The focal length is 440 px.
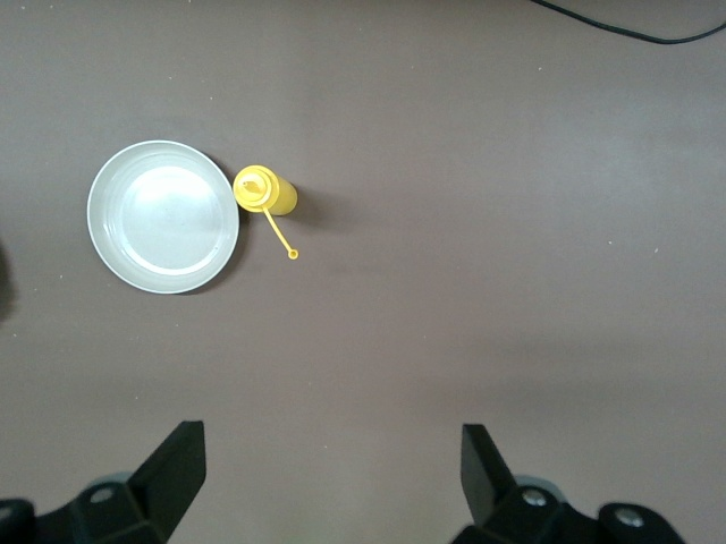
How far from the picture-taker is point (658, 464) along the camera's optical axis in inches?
24.80

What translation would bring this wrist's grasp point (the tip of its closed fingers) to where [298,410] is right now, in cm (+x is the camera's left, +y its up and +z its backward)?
(8.4, -13.6, -46.0)

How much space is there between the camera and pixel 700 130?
0.58 metres

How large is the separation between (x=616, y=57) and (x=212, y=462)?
787 millimetres

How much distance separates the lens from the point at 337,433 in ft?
2.06

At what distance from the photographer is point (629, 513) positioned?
0.314 feet

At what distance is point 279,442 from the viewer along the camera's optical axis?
24.81 inches

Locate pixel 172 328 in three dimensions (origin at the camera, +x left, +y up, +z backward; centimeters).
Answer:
(27.0, -7.6, -61.2)

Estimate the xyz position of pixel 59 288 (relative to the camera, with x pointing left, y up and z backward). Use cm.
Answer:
(42.7, -2.0, -60.7)

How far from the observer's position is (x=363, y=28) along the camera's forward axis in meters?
0.56

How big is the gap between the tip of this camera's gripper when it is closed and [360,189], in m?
0.46

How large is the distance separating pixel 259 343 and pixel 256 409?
97mm

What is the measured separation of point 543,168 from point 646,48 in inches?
7.87

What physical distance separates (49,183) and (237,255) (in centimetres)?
27.3

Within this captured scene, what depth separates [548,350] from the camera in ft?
2.01

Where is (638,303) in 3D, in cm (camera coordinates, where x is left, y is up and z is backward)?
(-37.7, -4.1, -60.4)

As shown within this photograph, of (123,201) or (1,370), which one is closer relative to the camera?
(123,201)

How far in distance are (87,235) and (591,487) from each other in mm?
800

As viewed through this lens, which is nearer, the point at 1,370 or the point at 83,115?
the point at 83,115

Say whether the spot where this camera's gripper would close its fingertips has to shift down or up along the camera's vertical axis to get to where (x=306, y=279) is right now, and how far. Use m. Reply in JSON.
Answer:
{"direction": "up", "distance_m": 0.052}

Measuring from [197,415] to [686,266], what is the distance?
2.347ft

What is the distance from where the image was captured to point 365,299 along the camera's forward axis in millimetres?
605

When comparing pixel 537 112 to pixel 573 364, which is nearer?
pixel 537 112

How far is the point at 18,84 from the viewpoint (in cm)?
57.5

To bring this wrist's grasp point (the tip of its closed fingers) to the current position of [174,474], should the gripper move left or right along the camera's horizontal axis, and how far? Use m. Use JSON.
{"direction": "left", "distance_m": 0.045}
